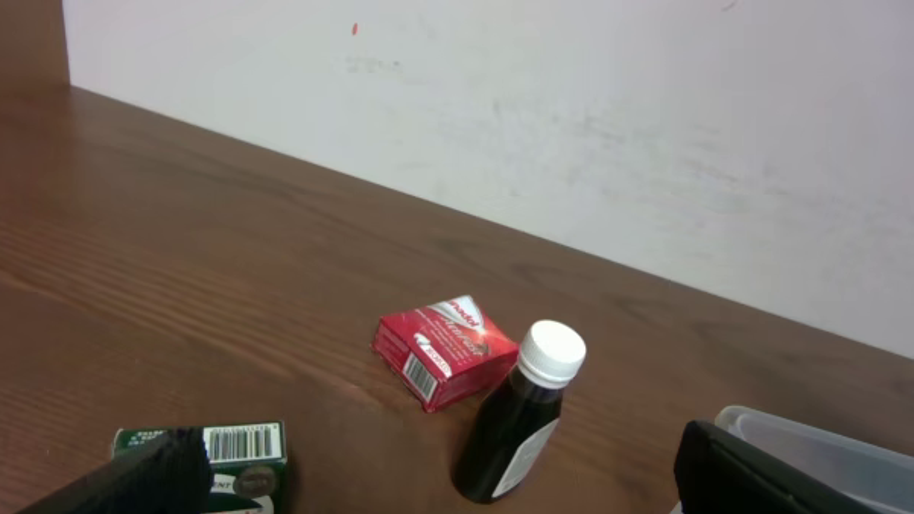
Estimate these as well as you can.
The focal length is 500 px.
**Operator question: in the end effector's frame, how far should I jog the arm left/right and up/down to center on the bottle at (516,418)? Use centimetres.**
right by 4.5 cm, down by 10.8 cm

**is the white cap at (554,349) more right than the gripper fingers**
yes

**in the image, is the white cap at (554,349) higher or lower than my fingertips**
higher

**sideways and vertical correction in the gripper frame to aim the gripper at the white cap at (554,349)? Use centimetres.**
right by 6.1 cm, down by 6.7 cm

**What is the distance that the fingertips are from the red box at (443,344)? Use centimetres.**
24.2 cm

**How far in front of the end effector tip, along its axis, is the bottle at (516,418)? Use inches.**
5.0 in

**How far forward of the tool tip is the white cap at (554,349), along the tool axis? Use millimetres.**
132 mm

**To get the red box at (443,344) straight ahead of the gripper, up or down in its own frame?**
down

